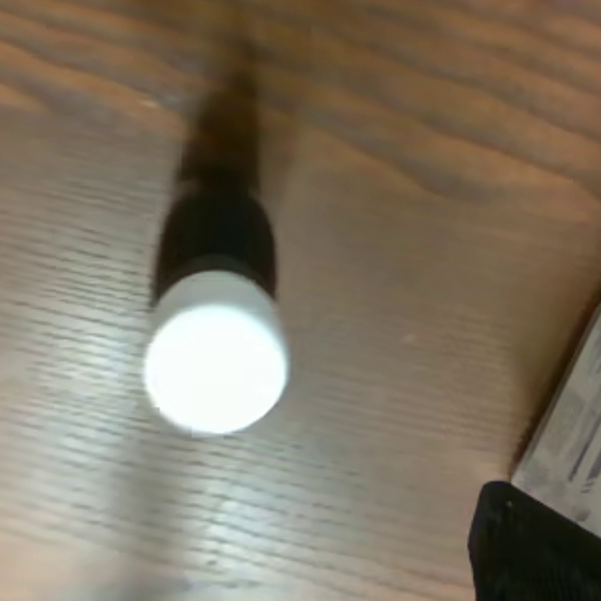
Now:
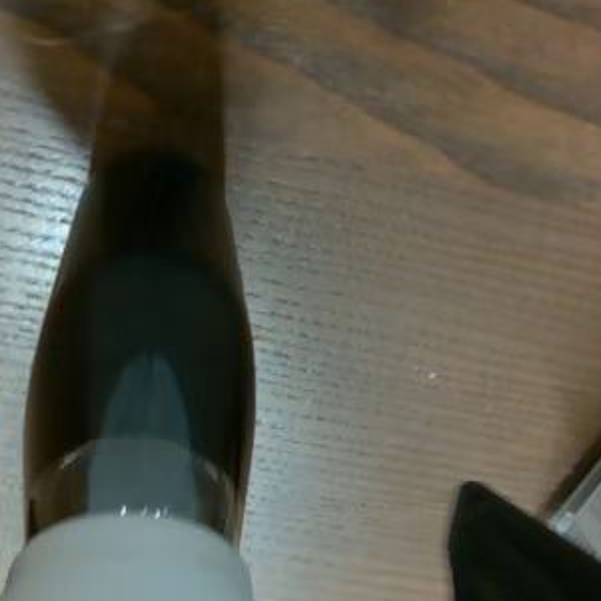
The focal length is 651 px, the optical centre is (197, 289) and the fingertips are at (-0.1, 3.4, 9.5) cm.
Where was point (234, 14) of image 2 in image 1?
[262, 86]
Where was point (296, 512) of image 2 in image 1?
[319, 459]
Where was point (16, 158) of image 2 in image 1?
[129, 178]
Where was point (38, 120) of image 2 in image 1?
[144, 154]
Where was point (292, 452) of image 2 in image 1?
[314, 404]
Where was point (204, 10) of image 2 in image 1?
[244, 85]
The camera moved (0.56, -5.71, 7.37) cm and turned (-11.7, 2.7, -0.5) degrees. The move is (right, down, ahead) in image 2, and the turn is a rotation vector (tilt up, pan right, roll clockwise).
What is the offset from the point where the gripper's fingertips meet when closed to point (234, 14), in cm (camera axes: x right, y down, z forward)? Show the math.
Same point in image 1: (262, 86)
Lens distortion: small
Corrected for the turn = (262, 86) rotated by (11.7, -2.7, 0.5) degrees = (238, -70)
Disparity in y = -70 − 14 = -84 px
Pixels from centre = -70 − 289 = -359 px
Depth = (focal length × move down − pixels from centre × move ahead) / disparity = (651 × (-5.71) − (-359) × 7.37) / (-84) = (-3717.21 − (-2645.83)) / (-84) = -1071.38 / (-84) = 12.8 cm
Right of the camera = (x − centre x) × depth / focal length = (234 − 197) × 12.8 / 651 = 0.7 cm
Down from the camera = (y − centre y) × depth / focal length = (14 − 289) × 12.8 / 651 = -5.4 cm
From the fingertips = (right, down, depth) − fingertips = (0.7, -5.4, 12.8) − (-0.1, 3.4, 9.5) = (0.8, -8.8, 3.3) cm
Would the fingertips close on that exact spot? no
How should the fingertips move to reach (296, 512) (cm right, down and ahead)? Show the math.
Same point in image 1: (319, 459)
Lens distortion: small
Corrected for the turn = (319, 459) rotated by (11.7, -2.7, 0.5) degrees = (283, 322)
Disparity in y = 322 − 512 = -190 px
Pixels from centre = 322 − 289 = 33 px
Depth = (focal length × move down − pixels from centre × move ahead) / disparity = (651 × (-5.71) − 33 × 7.37) / (-190) = (-3717.21 − 243.21) / (-190) = -3960.42 / (-190) = 20.8 cm
Right of the camera = (x − centre x) × depth / focal length = (296 − 197) × 20.8 / 651 = 3.2 cm
Down from the camera = (y − centre y) × depth / focal length = (512 − 289) × 20.8 / 651 = 7.1 cm
From the fingertips = (right, down, depth) − fingertips = (3.2, 7.1, 20.8) − (-0.1, 3.4, 9.5) = (3.3, 3.7, 11.3) cm
Would the fingertips close on that exact spot? no
